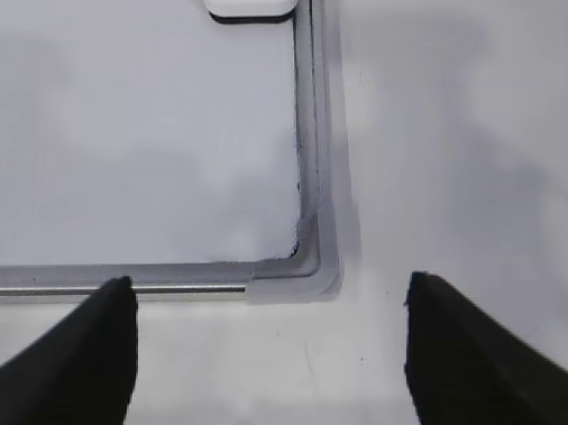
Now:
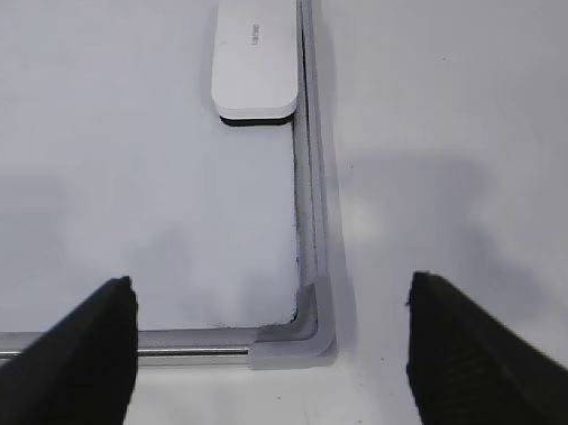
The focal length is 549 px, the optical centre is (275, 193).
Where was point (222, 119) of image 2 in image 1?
[213, 16]
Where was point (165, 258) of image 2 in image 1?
[153, 182]
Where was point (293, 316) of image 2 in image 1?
[293, 250]
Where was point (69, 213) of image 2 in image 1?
[42, 130]
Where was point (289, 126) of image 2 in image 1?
[289, 23]
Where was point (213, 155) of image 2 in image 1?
[203, 60]
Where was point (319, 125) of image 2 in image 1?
[324, 22]
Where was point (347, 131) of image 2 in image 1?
[356, 30]
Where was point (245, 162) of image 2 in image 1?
[239, 68]
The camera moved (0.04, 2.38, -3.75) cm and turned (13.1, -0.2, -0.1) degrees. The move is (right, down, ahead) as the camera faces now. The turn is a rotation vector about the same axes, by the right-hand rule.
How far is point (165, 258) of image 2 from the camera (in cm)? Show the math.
In image 1: (153, 182)
Lens distortion: small
With the camera's turn undone = (153, 182) rotated by (-13.1, 0.2, 0.1) degrees = (152, 309)
Parallax in y = 309 - 258 = 51 px
Pixels from centre = 309 - 193 = 116 px
Depth = (focal length · move down - pixels from centre · move ahead) / parallax = (549 · 2.38 - 116 · (-3.75)) / 51 = (1306.62 - (-435)) / 51 = 1741.62 / 51 = 34.1 cm
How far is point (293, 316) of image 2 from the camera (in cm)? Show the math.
In image 1: (293, 250)
Lens distortion: small
With the camera's turn undone = (293, 250) rotated by (-13.1, 0.2, 0.1) degrees = (296, 382)
Parallax in y = 382 - 316 = 66 px
Pixels from centre = 382 - 193 = 189 px
Depth = (focal length · move down - pixels from centre · move ahead) / parallax = (549 · 2.38 - 189 · (-3.75)) / 66 = (1306.62 - (-708.75)) / 66 = 2015.37 / 66 = 30.5 cm
